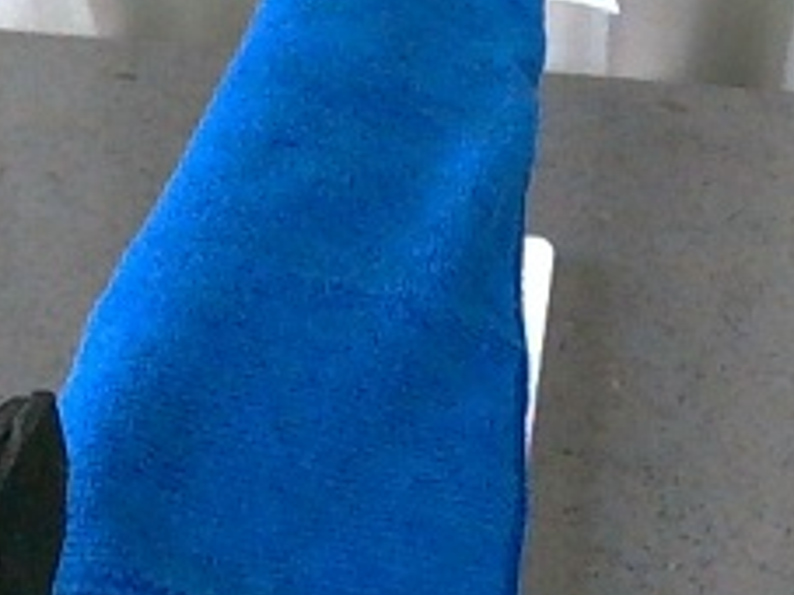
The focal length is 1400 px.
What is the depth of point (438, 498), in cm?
29.5
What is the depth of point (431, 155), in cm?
37.1
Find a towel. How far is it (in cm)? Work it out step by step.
Location: (323, 316)
Opposite edges: (100, 298), (540, 361)
Size in pixels = sqrt((540 - 100)^2 + (361 - 298)^2) = 444 px
Real size ≈ 10.0 cm
Depth = focal length * real size / size in pixels = 1400 * 10.0 / 444 = 31.5 cm
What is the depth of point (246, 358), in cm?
29.6
